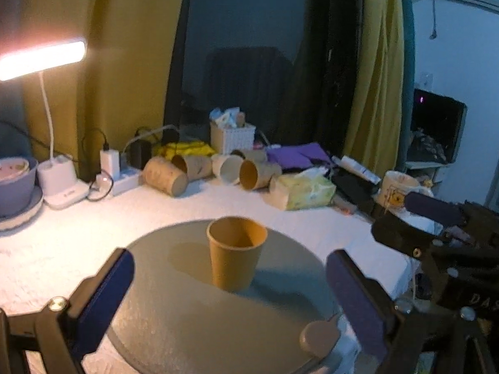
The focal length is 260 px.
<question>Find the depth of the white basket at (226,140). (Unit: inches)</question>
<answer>25.7 in</answer>
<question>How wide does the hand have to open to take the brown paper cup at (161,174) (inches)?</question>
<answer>2.5 in</answer>
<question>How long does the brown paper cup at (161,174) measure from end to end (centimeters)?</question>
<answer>10.1 cm</answer>
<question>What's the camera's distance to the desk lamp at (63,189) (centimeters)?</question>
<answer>46.2 cm</answer>
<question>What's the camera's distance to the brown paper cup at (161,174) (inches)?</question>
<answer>20.4 in</answer>
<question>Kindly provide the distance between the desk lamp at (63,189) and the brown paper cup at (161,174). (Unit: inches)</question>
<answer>8.7 in</answer>
